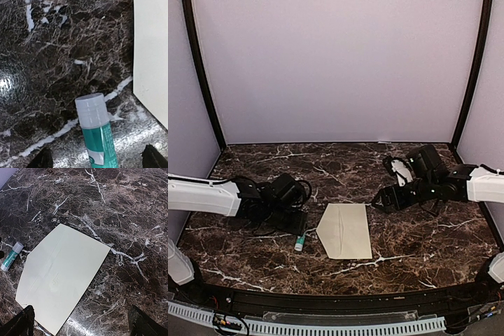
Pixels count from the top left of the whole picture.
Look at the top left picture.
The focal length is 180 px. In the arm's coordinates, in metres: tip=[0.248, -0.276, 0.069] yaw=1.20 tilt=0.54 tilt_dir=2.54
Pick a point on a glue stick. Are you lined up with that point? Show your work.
Glue stick: at (97, 138)
Where the gripper would land: (92, 137)
Offset right in the picture ≈ 0.004 m
Offset up in the picture ≈ 0.000 m
Picture right, in the arm's axes = (cos(yaw), sin(yaw)) = (cos(1.20), sin(1.20)) = (0.362, 0.932)
Picture up, in the arm's axes = (-sin(yaw), cos(yaw)) = (-0.932, 0.362)
Move = offset right * picture right + offset up * picture up = 0.004 * (0.362, 0.932) + 0.000 * (-0.932, 0.362) = (0.001, 0.004) m
Goal = tip + move = (0.248, -0.276) + (0.001, 0.004) = (0.249, -0.272) m
Distance to move = sqrt(0.001^2 + 0.004^2) = 0.004 m
Lined up (within 0.02 m)? 0.004 < 0.02, so yes
